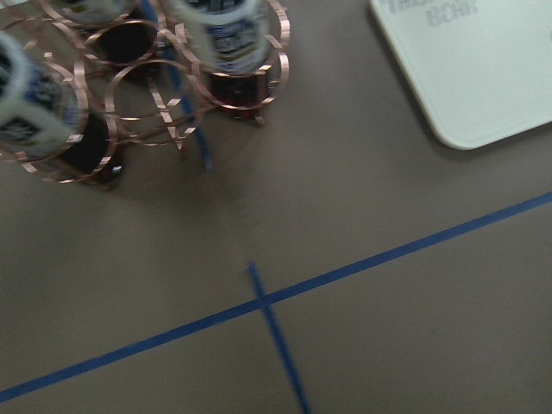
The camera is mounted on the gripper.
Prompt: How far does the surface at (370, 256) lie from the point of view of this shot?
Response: About 40.8 cm

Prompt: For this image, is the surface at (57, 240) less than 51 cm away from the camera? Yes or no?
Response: Yes

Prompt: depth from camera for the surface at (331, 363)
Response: About 38.9 cm

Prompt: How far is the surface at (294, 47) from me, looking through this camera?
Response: About 44.4 cm

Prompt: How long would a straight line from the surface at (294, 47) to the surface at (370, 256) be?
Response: About 24.2 cm

